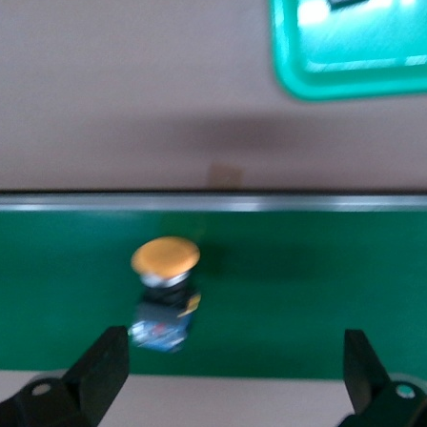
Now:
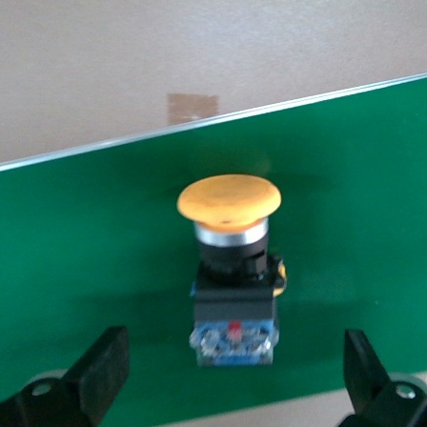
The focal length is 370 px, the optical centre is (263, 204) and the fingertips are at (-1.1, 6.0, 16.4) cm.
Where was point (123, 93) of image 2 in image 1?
[179, 157]
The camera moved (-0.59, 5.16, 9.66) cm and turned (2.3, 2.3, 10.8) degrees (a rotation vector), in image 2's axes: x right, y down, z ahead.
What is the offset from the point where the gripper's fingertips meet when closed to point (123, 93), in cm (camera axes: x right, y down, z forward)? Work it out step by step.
Match in image 1: (179, 157)
Lens distortion: small
Corrected for the turn = (179, 157) rotated by (-2.3, -2.3, -10.8) degrees = (158, 190)
Shift in y = 190 - 93 = 97 px
Pixels from centre = 190 - 204 = -14 px
Depth = (focal length * move down - pixels from centre * move ahead) / shift = (370 * 5.16 - (-14) * 9.66) / 97 = (1909.2 - (-135.24)) / 97 = 2044.44 / 97 = 21.1 cm
Right of the camera = (x - centre x) * depth / focal length = (123 - 263) * 21.1 / 370 = -8.0 cm
Down from the camera = (y - centre y) * depth / focal length = (93 - 204) * 21.1 / 370 = -6.3 cm
From the fingertips = (right, down, depth) - fingertips = (-8.0, -6.3, 21.1) - (-1.1, 6.0, 16.4) = (-6.9, -12.3, 4.7) cm
Would closing now pinch that exact spot? no
